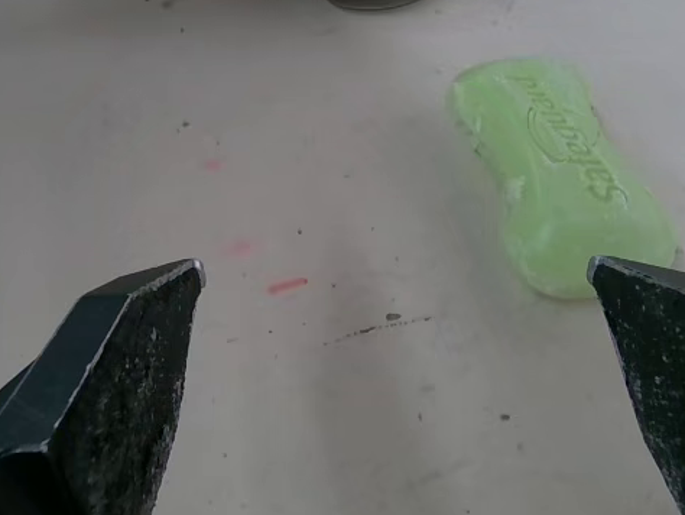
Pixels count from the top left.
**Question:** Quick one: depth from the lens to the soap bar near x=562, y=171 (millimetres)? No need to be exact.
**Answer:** It's 159 mm away.

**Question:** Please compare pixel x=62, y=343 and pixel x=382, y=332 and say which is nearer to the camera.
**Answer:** Pixel x=62, y=343 is closer to the camera.

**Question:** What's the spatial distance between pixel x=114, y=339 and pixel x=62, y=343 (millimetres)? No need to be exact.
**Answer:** I'd say 6 mm.

